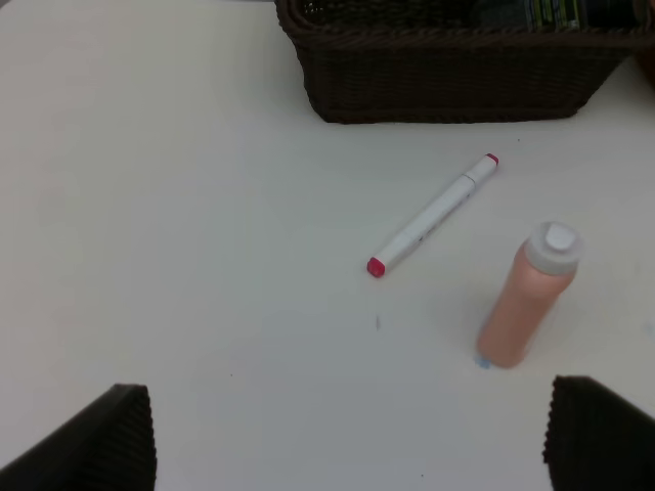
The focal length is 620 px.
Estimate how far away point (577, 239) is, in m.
0.342
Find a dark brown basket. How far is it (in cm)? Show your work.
Position in the image: (383, 60)
Edges: (300, 61), (619, 61)
Size in pixels = 619 - 300 = 319 px
True size ~ 25.0 cm
Distance = focal length * true size / size in pixels = 620 * 25.0 / 319 = 48.6 cm
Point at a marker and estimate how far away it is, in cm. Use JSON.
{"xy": [407, 239], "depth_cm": 47.0}
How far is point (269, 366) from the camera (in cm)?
41.6
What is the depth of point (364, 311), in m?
0.444
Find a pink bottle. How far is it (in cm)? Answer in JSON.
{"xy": [547, 260], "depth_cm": 34.1}
